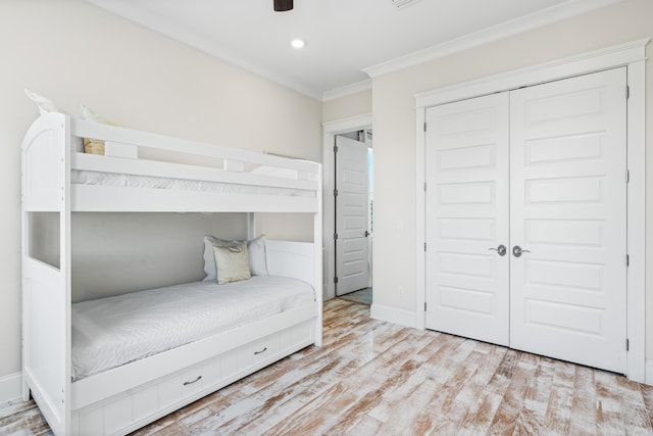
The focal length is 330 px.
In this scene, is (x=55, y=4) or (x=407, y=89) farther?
(x=407, y=89)

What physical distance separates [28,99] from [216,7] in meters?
1.44

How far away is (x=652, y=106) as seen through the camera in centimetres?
226

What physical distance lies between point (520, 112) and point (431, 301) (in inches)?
73.5

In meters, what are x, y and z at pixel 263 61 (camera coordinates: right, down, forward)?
(-0.65, -1.63, 3.48)

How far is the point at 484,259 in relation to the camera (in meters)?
2.97

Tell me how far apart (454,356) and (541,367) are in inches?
24.1

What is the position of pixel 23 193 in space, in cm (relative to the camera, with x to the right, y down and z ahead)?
(-185, -15, 204)

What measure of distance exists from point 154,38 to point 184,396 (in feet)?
8.86

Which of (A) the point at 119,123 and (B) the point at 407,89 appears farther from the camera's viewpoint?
(B) the point at 407,89

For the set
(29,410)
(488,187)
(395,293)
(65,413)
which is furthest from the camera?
(395,293)

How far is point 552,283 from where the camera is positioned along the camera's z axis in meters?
2.64

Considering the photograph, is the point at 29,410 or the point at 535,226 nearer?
the point at 29,410

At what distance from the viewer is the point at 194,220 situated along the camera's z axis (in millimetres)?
3039

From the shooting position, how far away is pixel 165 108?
9.24 ft

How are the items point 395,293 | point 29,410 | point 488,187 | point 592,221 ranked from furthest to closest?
point 395,293
point 488,187
point 592,221
point 29,410

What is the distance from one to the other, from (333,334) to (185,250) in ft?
5.15

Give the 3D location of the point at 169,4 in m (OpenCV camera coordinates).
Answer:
(-1.19, -1.62, 2.54)

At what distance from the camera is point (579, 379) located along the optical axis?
7.61 ft

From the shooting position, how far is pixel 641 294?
2.29 metres

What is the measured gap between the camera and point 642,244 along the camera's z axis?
228 centimetres

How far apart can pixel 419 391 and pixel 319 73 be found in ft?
10.7

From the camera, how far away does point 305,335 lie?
2803 mm
